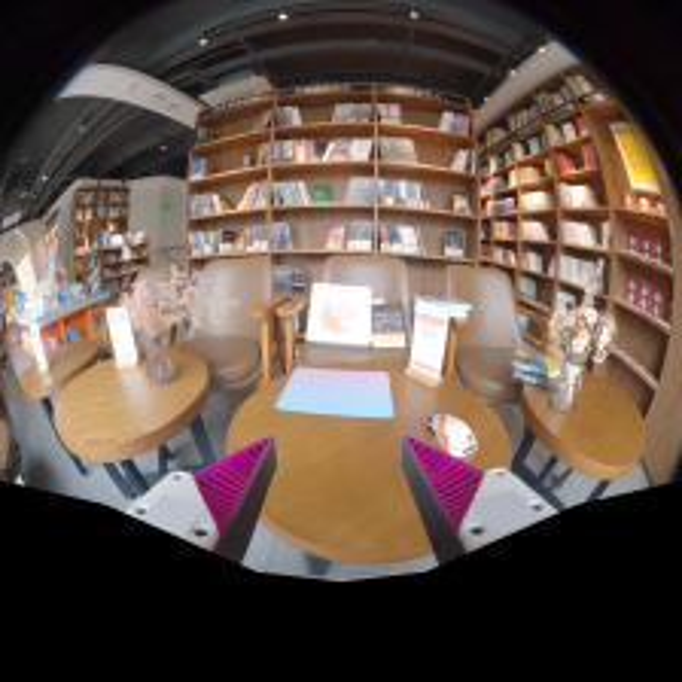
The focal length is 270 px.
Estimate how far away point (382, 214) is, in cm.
210.7
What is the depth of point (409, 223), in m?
2.124
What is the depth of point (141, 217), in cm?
428.6
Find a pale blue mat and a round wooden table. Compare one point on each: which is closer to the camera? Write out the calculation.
Pale blue mat: at (336, 391), depth ≈ 64.6 cm
Round wooden table: at (305, 488), depth ≈ 36.8 cm
Compare the depths: 36.8 < 64.6
Closer: round wooden table
